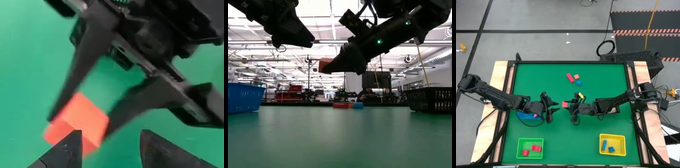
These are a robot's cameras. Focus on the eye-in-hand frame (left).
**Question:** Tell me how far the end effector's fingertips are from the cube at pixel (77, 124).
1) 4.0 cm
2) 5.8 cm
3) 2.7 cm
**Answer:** 1

